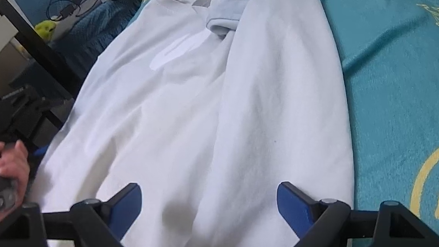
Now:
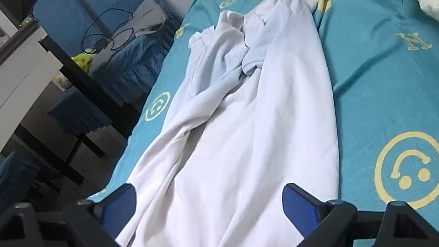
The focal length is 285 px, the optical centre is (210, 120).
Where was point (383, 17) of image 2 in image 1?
out of view
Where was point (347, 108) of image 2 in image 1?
[363, 96]
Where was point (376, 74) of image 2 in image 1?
[400, 51]
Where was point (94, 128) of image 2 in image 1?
[57, 102]
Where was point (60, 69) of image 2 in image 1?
[16, 36]
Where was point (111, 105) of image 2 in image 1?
[69, 76]
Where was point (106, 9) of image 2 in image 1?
out of view
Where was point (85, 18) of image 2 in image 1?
out of view
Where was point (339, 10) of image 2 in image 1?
out of view
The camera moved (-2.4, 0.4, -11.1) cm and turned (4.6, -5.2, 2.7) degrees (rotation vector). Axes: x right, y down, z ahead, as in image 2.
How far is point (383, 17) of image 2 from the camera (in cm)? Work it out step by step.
In image 1: out of view, so can't triangulate
Estimated depth ≈ 36.0 cm
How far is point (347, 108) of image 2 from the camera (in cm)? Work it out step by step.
In image 1: (363, 96)
Lens distortion: too large to triangulate
Estimated depth ≈ 28.4 cm
